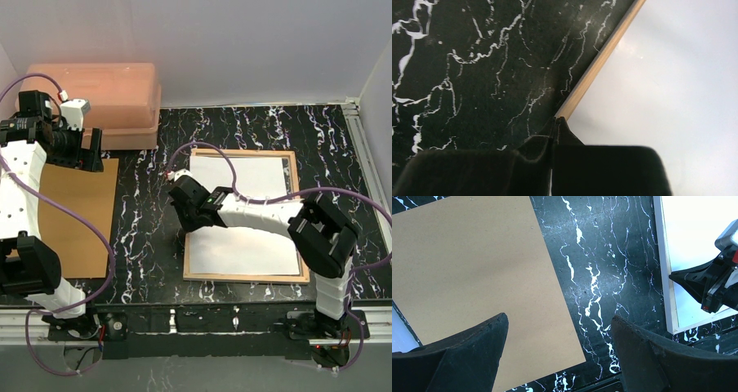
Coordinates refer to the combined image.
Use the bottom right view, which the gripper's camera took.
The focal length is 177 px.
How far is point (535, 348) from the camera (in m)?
0.394
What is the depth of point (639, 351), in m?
0.094
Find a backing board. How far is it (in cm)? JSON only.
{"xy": [473, 269], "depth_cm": 33.3}
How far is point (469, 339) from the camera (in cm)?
8.8
